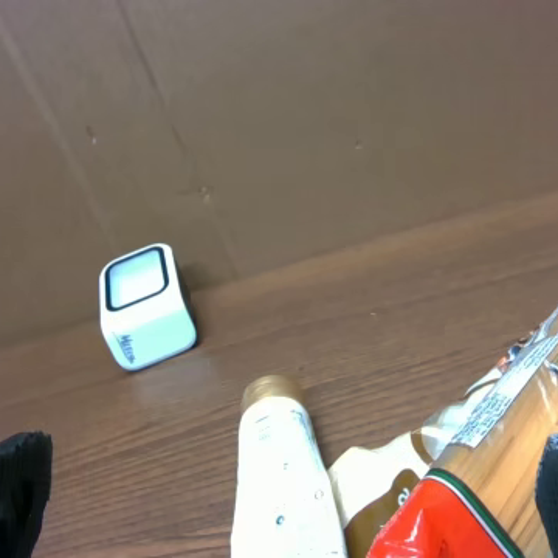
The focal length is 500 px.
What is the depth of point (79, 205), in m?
0.64
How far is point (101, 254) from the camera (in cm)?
66.9
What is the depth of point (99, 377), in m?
0.55
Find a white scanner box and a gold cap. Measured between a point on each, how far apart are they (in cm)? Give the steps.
White scanner box: at (146, 320), depth ≈ 52.1 cm
Gold cap: at (273, 386), depth ≈ 35.3 cm
Offset across the image ≈ 14.2 cm
Depth offset = 52.1 − 35.3 = 16.8 cm
Distance = √(offset across the image² + depth offset²) = √(14.2² + 16.8²) = 22.0 cm
